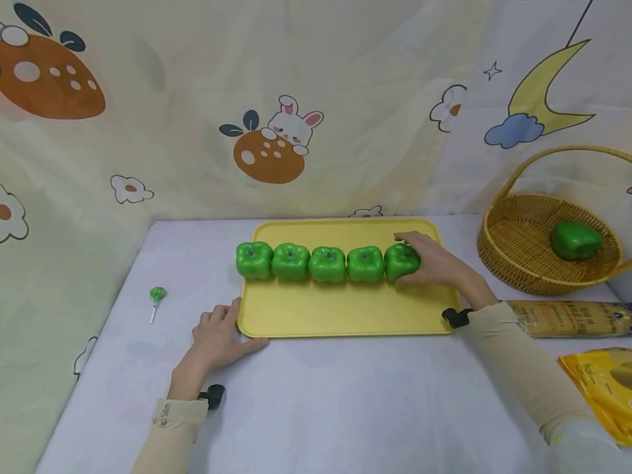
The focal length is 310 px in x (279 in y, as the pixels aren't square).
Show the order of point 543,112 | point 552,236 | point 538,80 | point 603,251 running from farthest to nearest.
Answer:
point 552,236
point 603,251
point 543,112
point 538,80

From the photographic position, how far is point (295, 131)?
518 millimetres

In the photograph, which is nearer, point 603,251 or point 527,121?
point 527,121

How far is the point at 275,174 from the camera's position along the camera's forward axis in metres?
0.611

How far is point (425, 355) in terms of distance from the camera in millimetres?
538

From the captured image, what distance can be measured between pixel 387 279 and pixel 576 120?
469 mm

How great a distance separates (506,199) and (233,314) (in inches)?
25.26

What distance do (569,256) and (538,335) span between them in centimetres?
22.0

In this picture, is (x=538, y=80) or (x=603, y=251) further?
(x=603, y=251)

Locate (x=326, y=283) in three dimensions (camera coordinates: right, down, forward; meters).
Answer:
(0.021, 0.106, 0.636)

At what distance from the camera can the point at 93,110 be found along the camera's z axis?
1.670 feet

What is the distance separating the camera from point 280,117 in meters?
0.501

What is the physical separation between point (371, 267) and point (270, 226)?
0.953 ft

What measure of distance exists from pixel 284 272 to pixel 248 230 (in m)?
0.226

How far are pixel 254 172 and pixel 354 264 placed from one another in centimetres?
28.2

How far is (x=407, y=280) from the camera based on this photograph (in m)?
0.548

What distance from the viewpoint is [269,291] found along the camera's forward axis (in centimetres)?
63.2

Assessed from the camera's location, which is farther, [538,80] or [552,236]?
[552,236]

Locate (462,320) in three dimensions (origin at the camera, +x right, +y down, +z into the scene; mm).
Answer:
(258, 163, 527)

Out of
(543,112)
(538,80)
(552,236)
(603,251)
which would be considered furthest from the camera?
(552,236)

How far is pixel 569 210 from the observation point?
0.647 meters

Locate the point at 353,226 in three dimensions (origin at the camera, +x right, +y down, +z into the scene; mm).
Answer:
(89, -27, 732)

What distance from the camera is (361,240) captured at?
0.664 m
